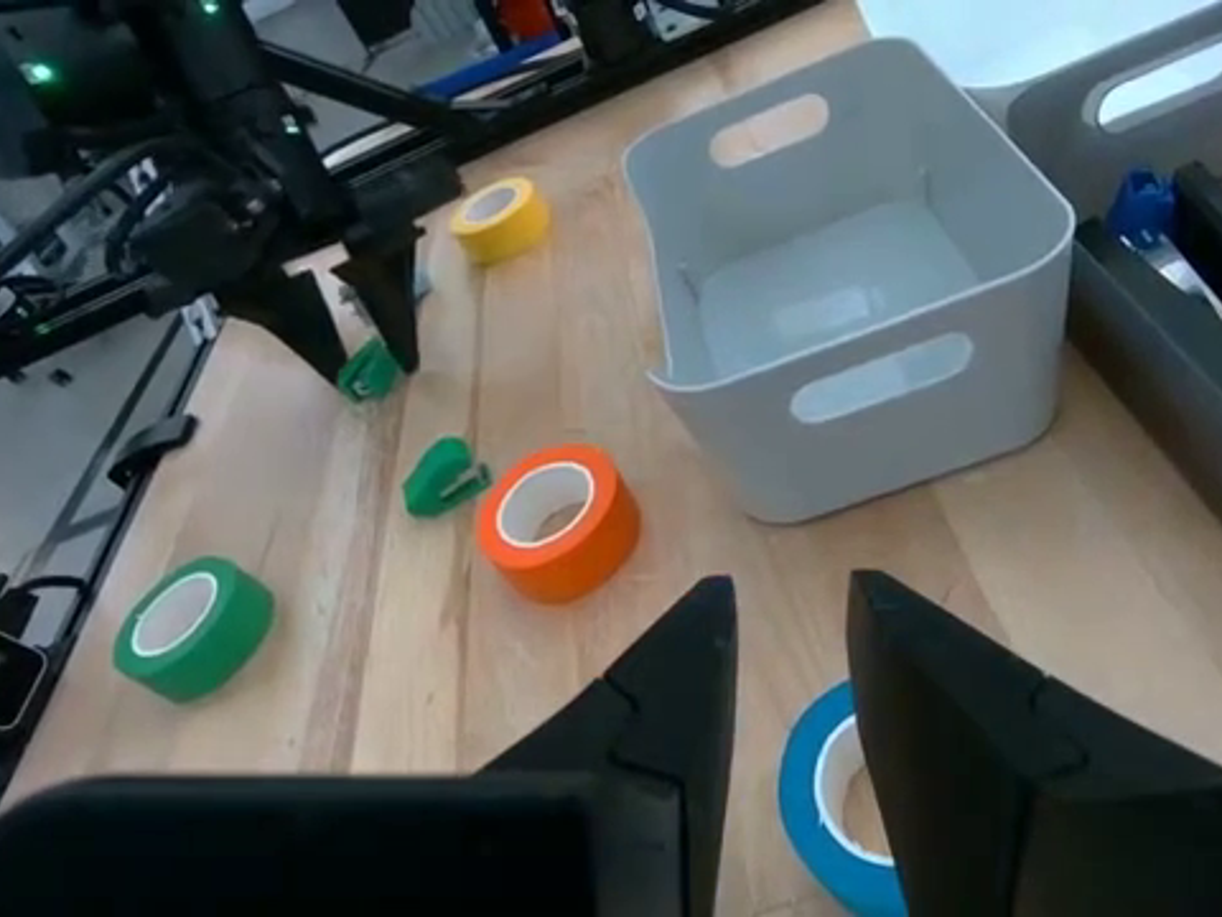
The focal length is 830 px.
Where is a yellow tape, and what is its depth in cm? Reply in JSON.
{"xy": [497, 220], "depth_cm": 51.5}
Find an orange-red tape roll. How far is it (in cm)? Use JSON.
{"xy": [561, 564], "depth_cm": 30.9}
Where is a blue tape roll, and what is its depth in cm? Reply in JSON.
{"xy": [854, 874], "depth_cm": 20.1}
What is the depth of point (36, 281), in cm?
72.5
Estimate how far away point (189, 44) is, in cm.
36.7
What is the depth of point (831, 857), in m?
0.205
